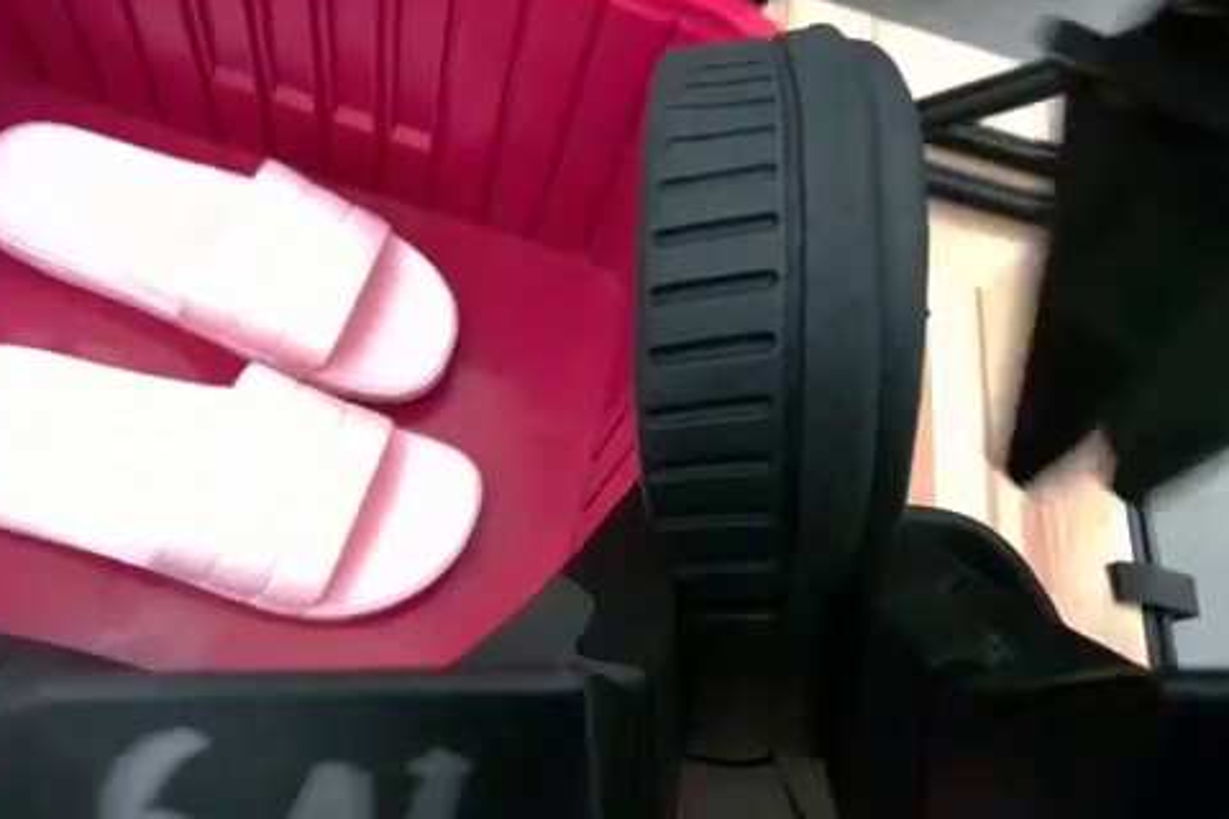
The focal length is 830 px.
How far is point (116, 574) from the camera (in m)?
0.38
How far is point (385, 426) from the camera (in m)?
0.40
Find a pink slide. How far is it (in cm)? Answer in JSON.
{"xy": [247, 487], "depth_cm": 35.5}
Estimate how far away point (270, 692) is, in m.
0.04
